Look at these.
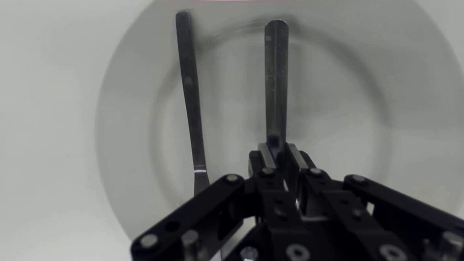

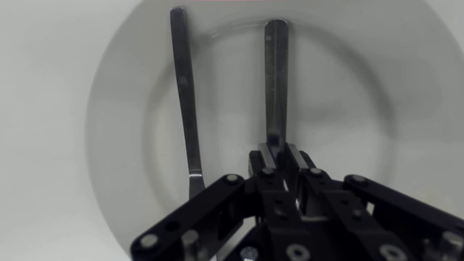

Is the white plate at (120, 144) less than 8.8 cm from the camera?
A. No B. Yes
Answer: A. No
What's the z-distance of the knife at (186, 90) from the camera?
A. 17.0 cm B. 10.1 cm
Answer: A. 17.0 cm
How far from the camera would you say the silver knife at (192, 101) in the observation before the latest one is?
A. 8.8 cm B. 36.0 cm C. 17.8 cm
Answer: C. 17.8 cm
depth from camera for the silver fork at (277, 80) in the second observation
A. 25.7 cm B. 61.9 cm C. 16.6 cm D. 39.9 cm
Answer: C. 16.6 cm
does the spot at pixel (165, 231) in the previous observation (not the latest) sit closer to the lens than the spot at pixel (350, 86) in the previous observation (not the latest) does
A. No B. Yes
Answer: B. Yes
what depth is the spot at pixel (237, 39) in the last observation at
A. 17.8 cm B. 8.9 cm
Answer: A. 17.8 cm
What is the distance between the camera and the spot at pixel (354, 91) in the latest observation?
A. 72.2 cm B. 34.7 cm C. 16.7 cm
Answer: C. 16.7 cm
